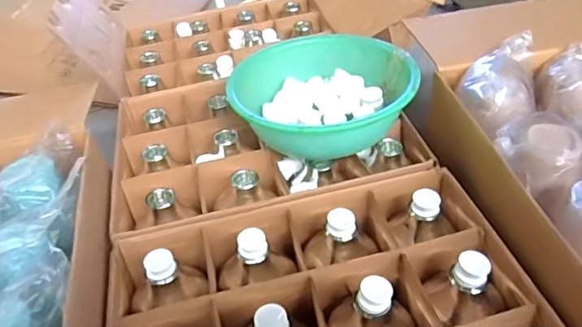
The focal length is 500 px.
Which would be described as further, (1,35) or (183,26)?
(1,35)

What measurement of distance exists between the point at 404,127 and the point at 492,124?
0.206 metres

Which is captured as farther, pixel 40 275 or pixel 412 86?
pixel 412 86

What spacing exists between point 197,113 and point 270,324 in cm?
67.6

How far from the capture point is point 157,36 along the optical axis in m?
1.499

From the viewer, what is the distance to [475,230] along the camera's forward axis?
0.792 metres

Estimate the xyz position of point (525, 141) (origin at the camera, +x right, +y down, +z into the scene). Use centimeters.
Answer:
(38.0, -3.5, 81.3)

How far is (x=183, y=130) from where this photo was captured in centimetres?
109.6

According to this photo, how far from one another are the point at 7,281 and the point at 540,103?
98.7cm

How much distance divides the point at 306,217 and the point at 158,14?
1.929 metres

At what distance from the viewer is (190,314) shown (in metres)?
0.723

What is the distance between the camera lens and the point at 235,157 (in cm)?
103.9

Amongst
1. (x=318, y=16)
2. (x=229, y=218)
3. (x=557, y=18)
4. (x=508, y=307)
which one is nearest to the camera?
(x=508, y=307)

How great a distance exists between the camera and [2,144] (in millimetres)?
1223

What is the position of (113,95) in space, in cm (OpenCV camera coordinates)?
(-41.1, -15.7, 116.0)

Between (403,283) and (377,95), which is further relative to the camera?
(377,95)

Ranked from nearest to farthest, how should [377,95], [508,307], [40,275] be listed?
[40,275], [508,307], [377,95]

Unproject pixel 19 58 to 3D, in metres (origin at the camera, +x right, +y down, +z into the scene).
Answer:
(-1.112, -0.428, 2.055)

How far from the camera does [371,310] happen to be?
0.677 meters

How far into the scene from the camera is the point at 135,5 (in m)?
2.421

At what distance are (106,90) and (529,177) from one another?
0.895 m

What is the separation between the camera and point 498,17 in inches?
47.19

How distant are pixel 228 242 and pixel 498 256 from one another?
42.7cm
